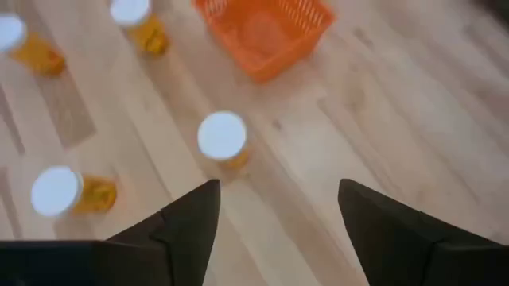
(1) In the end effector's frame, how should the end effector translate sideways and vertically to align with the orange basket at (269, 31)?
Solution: Right by 6 mm; up by 76 mm.
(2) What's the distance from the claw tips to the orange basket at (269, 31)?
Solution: About 279 mm.
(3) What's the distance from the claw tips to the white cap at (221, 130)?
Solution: About 134 mm.
